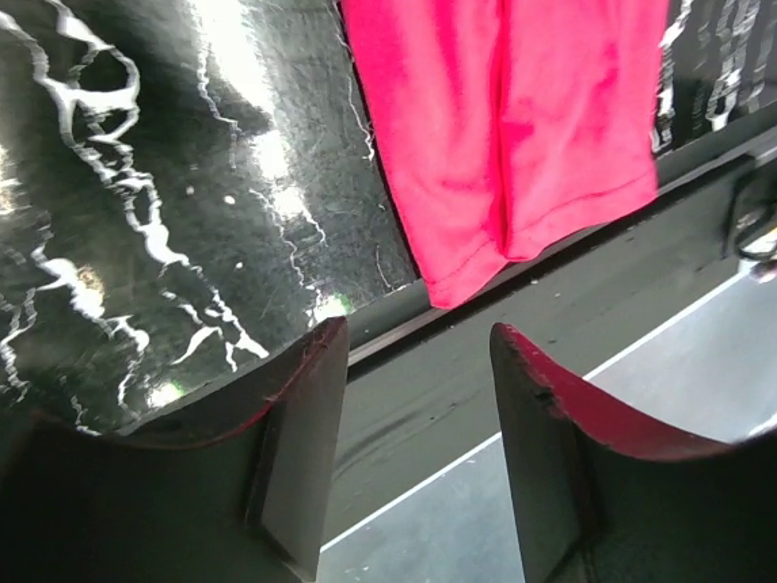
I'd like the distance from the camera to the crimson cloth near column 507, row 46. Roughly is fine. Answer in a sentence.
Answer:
The crimson cloth lies at roughly 226 mm from the camera.
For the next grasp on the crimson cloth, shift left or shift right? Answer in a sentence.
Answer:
Relative to the end effector, the crimson cloth falls on the right.
